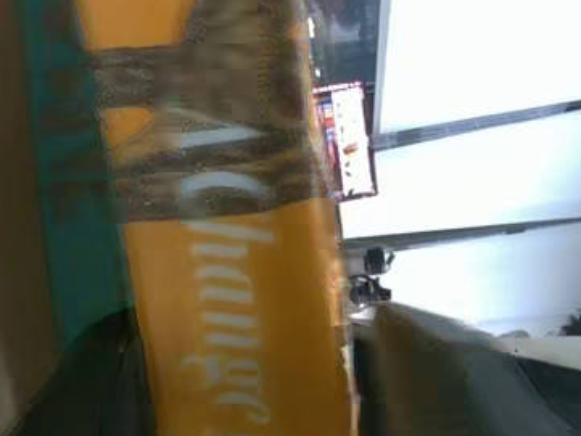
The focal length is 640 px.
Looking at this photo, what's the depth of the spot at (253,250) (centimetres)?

7.9 centimetres

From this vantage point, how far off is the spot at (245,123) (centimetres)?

7.9 centimetres

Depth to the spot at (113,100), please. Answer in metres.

0.079 metres

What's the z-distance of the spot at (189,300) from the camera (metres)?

0.079 metres

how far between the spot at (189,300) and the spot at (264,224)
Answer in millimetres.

13 millimetres

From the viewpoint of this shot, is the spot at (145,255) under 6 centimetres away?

no

